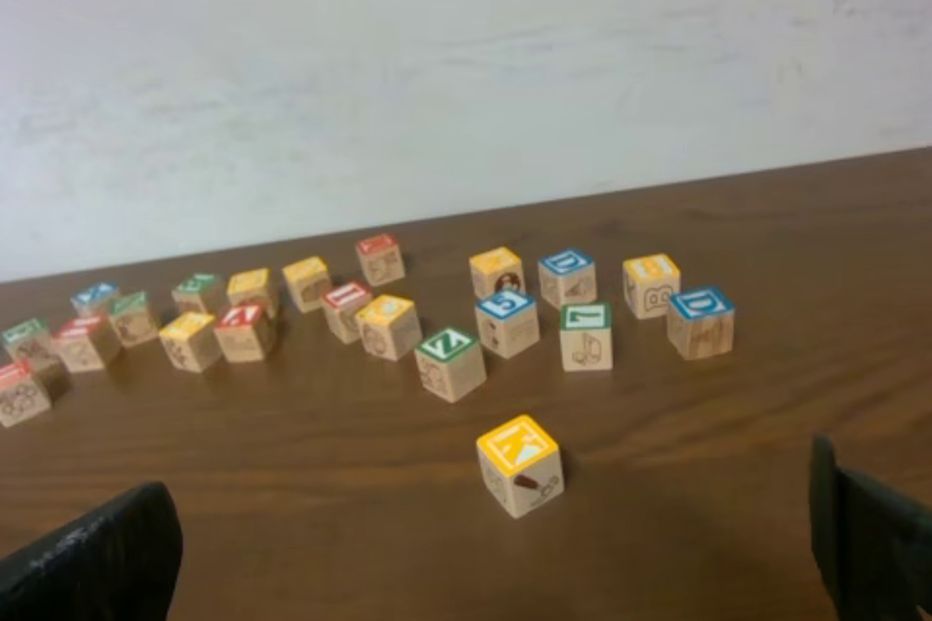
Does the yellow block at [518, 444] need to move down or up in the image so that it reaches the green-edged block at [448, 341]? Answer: up
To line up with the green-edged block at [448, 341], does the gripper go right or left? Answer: left
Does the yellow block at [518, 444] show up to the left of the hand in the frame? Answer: no
